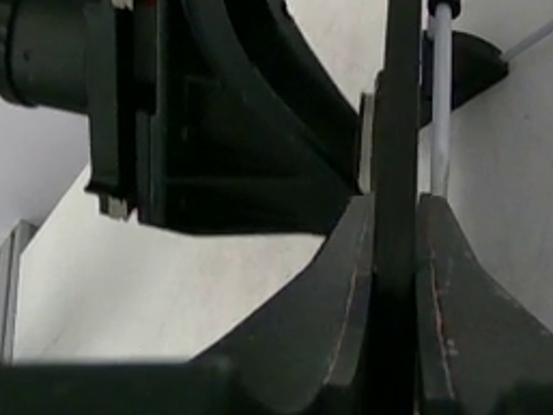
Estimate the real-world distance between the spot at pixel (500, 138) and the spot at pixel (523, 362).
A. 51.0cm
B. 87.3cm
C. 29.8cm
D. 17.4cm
C
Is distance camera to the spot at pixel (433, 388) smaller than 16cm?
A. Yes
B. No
A
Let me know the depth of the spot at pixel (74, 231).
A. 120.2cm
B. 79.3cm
B
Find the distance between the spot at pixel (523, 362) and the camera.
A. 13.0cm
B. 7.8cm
B
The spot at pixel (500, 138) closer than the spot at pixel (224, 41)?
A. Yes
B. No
B
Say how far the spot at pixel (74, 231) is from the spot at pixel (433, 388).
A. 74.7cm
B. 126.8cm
A
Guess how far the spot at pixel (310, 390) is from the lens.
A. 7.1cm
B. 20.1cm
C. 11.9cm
A
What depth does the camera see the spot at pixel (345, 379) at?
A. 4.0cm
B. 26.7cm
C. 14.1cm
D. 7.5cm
D
